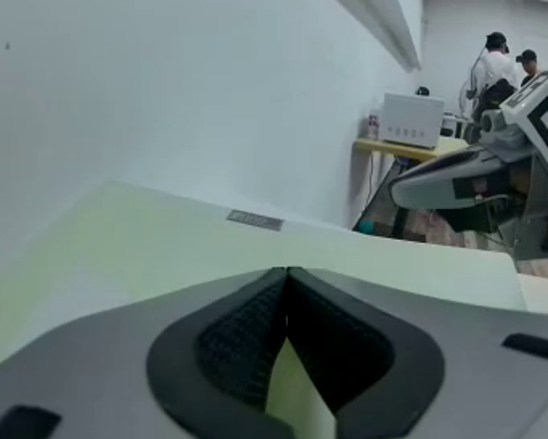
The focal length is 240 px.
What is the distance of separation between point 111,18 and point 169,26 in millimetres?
90

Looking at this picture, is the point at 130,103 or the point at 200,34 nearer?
the point at 130,103

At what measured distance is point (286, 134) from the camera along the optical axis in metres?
0.617

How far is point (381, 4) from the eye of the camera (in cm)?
89.1

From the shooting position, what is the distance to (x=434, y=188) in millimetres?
185

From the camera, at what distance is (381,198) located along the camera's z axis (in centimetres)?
229.4

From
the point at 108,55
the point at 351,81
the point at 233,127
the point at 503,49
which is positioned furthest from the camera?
the point at 503,49

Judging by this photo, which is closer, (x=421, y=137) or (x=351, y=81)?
(x=351, y=81)

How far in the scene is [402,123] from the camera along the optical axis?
3.426 feet

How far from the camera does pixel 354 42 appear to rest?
2.775 ft

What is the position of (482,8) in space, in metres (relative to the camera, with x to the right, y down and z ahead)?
(3.875, -3.479, 2.383)

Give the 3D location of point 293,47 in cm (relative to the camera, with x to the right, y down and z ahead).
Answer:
(4.8, -43.8, 51.6)

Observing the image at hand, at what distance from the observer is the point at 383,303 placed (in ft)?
0.268

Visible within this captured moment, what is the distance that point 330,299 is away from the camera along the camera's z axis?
8.7 centimetres

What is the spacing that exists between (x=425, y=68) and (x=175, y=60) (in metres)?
5.048

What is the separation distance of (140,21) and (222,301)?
14.16 inches

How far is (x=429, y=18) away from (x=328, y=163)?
15.858 ft

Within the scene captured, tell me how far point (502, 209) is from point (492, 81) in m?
2.328

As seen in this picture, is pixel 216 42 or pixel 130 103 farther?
pixel 216 42

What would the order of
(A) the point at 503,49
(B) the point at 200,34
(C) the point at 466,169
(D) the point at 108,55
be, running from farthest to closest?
(A) the point at 503,49, (B) the point at 200,34, (D) the point at 108,55, (C) the point at 466,169

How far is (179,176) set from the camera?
38.6cm

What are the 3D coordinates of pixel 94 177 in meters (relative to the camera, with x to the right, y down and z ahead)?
(-0.234, -0.041, 0.276)

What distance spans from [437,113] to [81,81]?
50.68 inches
